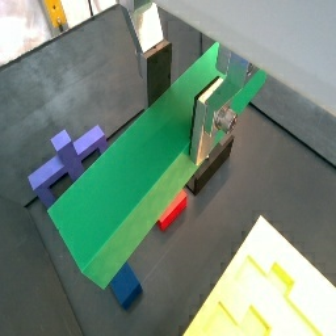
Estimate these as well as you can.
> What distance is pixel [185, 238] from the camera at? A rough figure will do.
39 centimetres
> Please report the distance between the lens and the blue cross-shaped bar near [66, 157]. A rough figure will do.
39 centimetres
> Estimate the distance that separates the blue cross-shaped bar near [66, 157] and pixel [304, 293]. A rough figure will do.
43 centimetres
